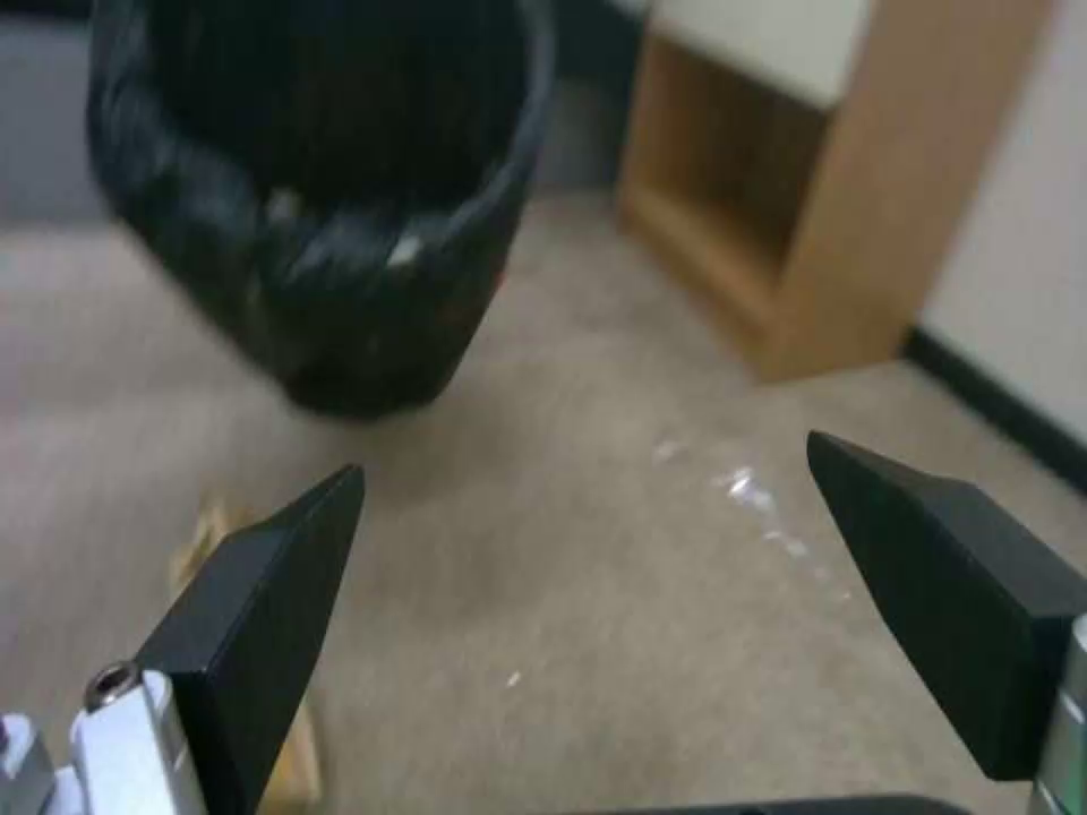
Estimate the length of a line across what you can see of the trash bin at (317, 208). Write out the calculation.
Real span: about 21.1 cm
Opposite edges: (112, 208), (522, 208)
Span in pixels = 522 - 112 = 410 px
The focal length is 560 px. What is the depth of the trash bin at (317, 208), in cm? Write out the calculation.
Distance = focal length * real span / span in pixels = 560 * 21.1 / 410 = 28.8 cm
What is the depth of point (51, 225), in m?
0.661
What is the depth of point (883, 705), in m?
0.437
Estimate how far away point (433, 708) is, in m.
0.379
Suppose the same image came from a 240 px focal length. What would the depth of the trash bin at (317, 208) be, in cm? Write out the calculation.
Distance = focal length * real span / span in pixels = 240 * 21.1 / 410 = 12.4 cm
